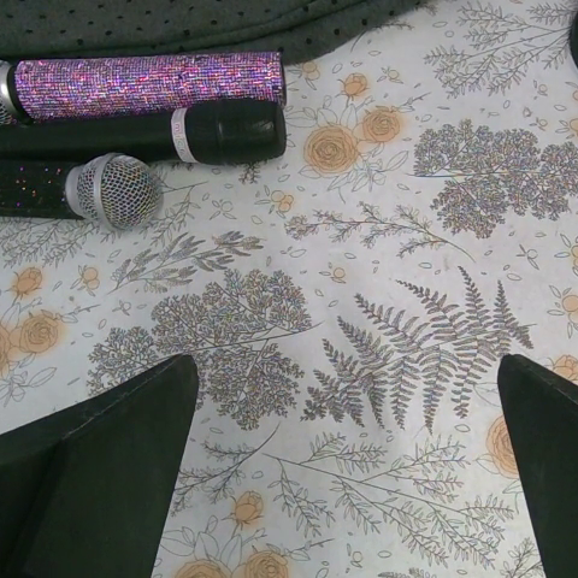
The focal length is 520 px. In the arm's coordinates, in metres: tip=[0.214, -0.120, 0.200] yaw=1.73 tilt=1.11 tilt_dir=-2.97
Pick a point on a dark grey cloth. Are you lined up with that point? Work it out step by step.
Dark grey cloth: pixel (24, 29)
Going straight down, the gripper lands at: (363, 393)
Error right in the image ≈ -0.244 m
Error up in the image ≈ 0.256 m
Image right, in the arm's axes = (cos(yaw), sin(yaw)) = (cos(1.73), sin(1.73)) = (-0.159, 0.987)
Image up, in the arm's axes = (-sin(yaw), cos(yaw)) = (-0.987, -0.159)
Move = error right × image right + error up × image up = -0.244 × (-0.159, 0.987) + 0.256 × (-0.987, -0.159) = (-0.214, -0.282) m
New position = tip + move = (0.214, -0.120) + (-0.214, -0.282) = (0.000, -0.402) m
Distance to move = √((-0.214)² + (-0.282)²) = 0.354 m
Lined up (within 0.02 m)? 0.354 ≥ 0.02, so no
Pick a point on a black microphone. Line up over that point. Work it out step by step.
Black microphone: pixel (226, 131)
Going straight down, the gripper lands at: (363, 393)
Error right in the image ≈ -0.088 m
Error up in the image ≈ 0.166 m
Image right, in the arm's axes = (cos(yaw), sin(yaw)) = (cos(1.73), sin(1.73)) = (-0.159, 0.987)
Image up, in the arm's axes = (-sin(yaw), cos(yaw)) = (-0.987, -0.159)
Move = error right × image right + error up × image up = -0.088 × (-0.159, 0.987) + 0.166 × (-0.987, -0.159) = (-0.150, -0.113) m
New position = tip + move = (0.214, -0.120) + (-0.150, -0.113) = (0.064, -0.233) m
Distance to move = √((-0.150)² + (-0.113)²) = 0.188 m
Lined up before the move (within 0.02 m)? 0.188 ≥ 0.02, so no
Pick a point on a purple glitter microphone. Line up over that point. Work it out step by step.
Purple glitter microphone: pixel (0, 93)
Going straight down, the gripper lands at: (363, 393)
Error right in the image ≈ -0.247 m
Error up in the image ≈ 0.200 m
Image right, in the arm's axes = (cos(yaw), sin(yaw)) = (cos(1.73), sin(1.73)) = (-0.159, 0.987)
Image up, in the arm's axes = (-sin(yaw), cos(yaw)) = (-0.987, -0.159)
Move = error right × image right + error up × image up = -0.247 × (-0.159, 0.987) + 0.200 × (-0.987, -0.159) = (-0.158, -0.276) m
New position = tip + move = (0.214, -0.120) + (-0.158, -0.276) = (0.056, -0.396) m
Distance to move = √((-0.158)² + (-0.276)²) = 0.318 m
Lined up before the move (within 0.02 m)? 0.318 ≥ 0.02, so no
